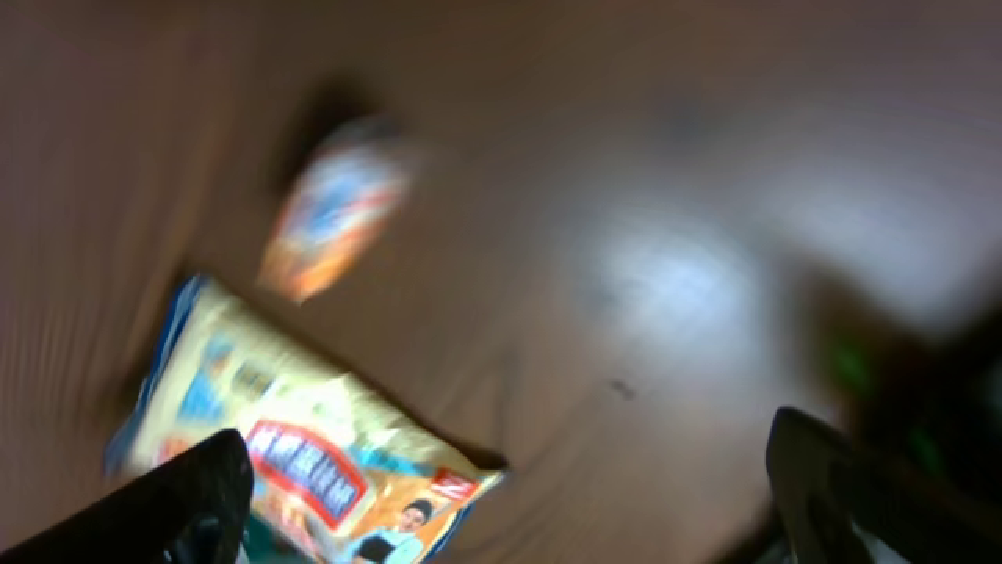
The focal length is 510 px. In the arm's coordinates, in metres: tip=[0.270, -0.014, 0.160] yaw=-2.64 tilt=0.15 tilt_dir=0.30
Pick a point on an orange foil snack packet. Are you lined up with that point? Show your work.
Orange foil snack packet: at (367, 488)
Going straight down, the gripper lands at: (550, 214)
Error right in the image ≈ -0.102 m
Error up in the image ≈ -0.165 m
Image right, in the arm's axes = (cos(yaw), sin(yaw)) = (cos(-2.64), sin(-2.64)) = (-0.877, -0.481)
Image up, in the arm's axes = (-sin(yaw), cos(yaw)) = (0.481, -0.877)
Move = error right × image right + error up × image up = -0.102 × (-0.877, -0.481) + (-0.165) × (0.481, -0.877) = (0.010, 0.194) m
Target = tip + move = (0.270, -0.014) + (0.010, 0.194) = (0.280, 0.180) m
Distance to move = √(0.010² + 0.194²) = 0.194 m
Lined up (within 0.02 m)? 0.194 ≥ 0.02, so no
